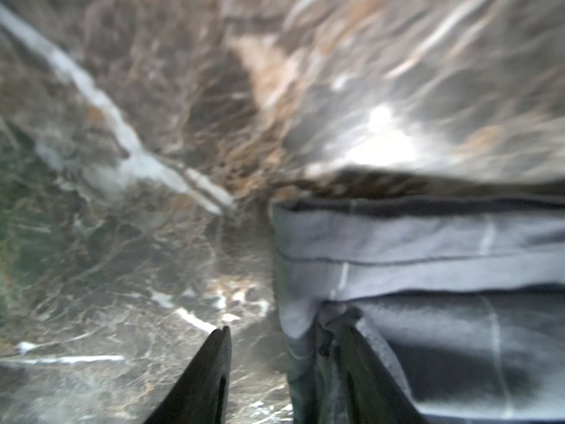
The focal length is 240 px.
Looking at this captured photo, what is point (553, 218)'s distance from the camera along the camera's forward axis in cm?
7.0

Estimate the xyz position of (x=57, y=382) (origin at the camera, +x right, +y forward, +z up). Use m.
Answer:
(-0.130, 0.143, -0.092)

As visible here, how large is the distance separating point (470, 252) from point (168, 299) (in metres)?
0.112

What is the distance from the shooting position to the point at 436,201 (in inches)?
2.79

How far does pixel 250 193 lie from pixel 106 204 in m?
0.042

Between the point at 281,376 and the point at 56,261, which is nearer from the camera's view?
the point at 56,261

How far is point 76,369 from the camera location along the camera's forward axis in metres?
0.134

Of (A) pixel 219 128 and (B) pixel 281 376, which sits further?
(B) pixel 281 376

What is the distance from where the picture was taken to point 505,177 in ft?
0.221

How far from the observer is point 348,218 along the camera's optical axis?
7.1cm

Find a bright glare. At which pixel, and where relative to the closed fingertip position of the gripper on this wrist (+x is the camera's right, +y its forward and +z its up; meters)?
(384,139), offset (0.023, -0.036, 0.066)

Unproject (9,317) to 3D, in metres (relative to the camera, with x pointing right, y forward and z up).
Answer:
(-0.114, 0.103, -0.041)

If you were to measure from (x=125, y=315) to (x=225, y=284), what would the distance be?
4.9 centimetres

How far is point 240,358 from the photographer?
13.2cm

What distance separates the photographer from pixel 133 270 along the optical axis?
0.287ft

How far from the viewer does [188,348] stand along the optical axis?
0.123 metres

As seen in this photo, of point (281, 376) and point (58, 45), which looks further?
point (281, 376)

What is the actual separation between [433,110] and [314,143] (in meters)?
0.029
